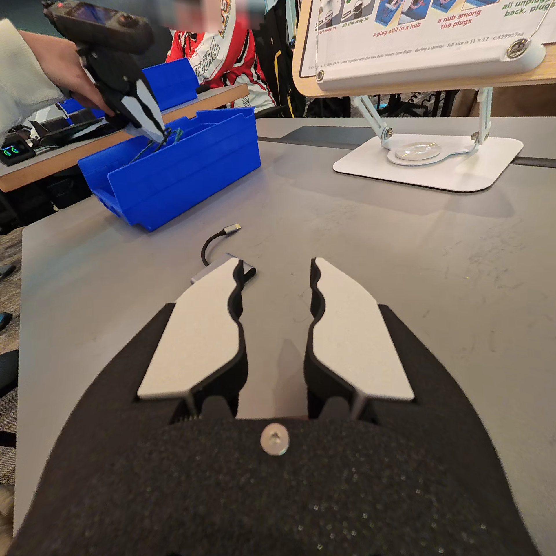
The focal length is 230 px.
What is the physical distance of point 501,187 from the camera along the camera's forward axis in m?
0.276

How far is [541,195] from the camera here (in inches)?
9.94

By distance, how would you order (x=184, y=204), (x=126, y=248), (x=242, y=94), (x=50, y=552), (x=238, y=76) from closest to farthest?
(x=50, y=552)
(x=126, y=248)
(x=184, y=204)
(x=242, y=94)
(x=238, y=76)

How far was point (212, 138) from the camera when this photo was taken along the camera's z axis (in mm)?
390

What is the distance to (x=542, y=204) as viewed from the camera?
242 mm

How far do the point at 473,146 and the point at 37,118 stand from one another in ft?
4.448

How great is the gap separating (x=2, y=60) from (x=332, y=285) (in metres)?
0.518

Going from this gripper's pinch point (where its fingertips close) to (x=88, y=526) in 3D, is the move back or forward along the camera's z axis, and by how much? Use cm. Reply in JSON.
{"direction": "back", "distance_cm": 10.5}

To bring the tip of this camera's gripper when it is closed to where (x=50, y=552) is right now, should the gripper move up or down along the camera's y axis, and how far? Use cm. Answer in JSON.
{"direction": "down", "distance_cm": 5.2}

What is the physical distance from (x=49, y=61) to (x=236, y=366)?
518mm

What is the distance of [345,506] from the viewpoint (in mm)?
41

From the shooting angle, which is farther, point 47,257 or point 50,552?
point 47,257

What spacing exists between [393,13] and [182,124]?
17.71 inches

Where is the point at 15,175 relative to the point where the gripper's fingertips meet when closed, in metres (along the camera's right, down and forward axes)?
(-0.599, -0.224, 0.389)

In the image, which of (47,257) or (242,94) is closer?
(47,257)

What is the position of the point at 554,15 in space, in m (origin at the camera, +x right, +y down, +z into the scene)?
(0.207, -0.197, 0.175)

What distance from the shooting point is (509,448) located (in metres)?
0.124

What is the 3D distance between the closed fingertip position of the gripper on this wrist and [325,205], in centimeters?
22.4

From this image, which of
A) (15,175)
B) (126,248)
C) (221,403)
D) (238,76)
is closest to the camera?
(221,403)

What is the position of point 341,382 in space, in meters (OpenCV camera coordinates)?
(0.018, 0.029, 0.065)

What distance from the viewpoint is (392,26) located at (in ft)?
0.805

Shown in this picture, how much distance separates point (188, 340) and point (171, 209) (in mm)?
381

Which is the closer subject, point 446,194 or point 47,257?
point 446,194

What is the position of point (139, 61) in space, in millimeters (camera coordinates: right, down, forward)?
(-1618, -2523, 2719)

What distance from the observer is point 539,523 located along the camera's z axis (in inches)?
4.15

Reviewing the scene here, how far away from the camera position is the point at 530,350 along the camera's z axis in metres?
0.154

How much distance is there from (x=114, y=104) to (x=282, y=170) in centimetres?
28.0
